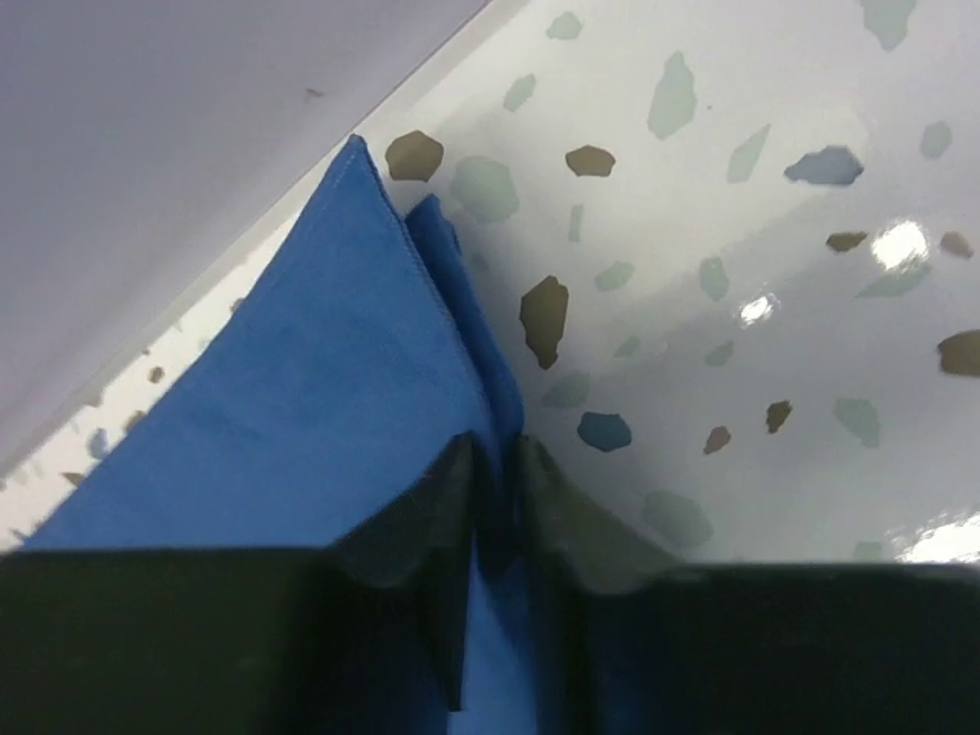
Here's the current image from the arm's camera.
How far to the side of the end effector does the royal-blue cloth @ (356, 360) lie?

Left: 46 millimetres.

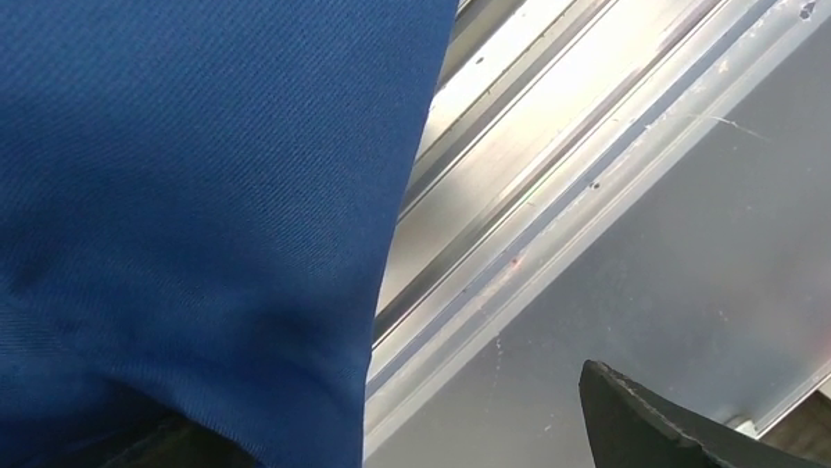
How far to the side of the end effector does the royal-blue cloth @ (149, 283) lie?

Left: 48 millimetres.

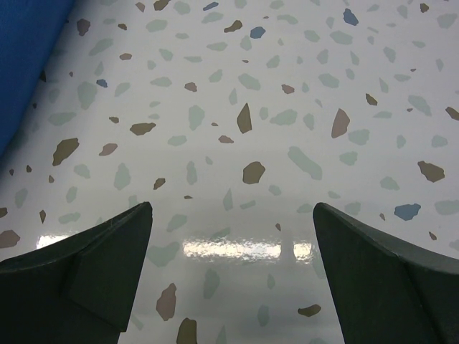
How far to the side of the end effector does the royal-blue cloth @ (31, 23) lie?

Left: 140 millimetres.

